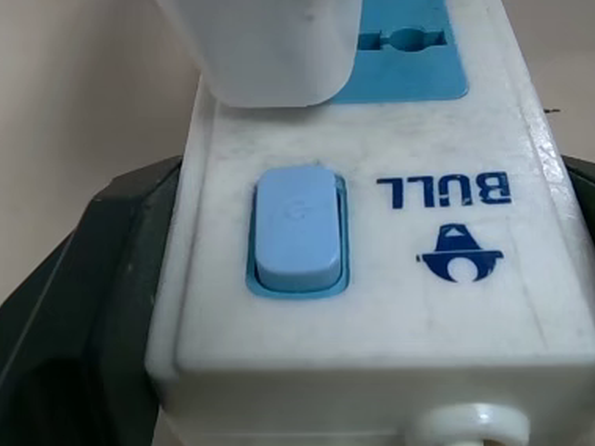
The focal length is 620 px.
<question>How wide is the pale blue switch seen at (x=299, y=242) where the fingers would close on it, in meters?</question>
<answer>Probably around 0.011 meters.</answer>
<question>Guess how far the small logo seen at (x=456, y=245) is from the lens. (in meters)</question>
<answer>I'd estimate 0.079 meters.</answer>
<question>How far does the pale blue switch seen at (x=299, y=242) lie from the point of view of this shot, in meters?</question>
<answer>The camera is 0.077 meters from the pale blue switch seen at (x=299, y=242).</answer>
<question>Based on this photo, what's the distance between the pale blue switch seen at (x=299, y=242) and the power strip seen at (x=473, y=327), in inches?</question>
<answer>I get 0.9 inches.</answer>
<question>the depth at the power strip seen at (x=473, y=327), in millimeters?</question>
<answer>I'd estimate 70 millimeters.</answer>
